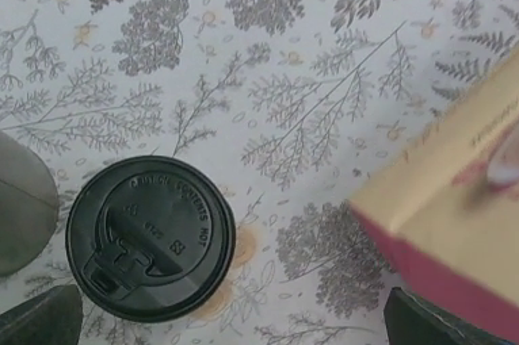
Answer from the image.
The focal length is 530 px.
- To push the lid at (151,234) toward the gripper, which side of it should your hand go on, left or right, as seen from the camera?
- Left.
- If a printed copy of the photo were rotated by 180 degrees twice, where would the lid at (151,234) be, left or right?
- Left.
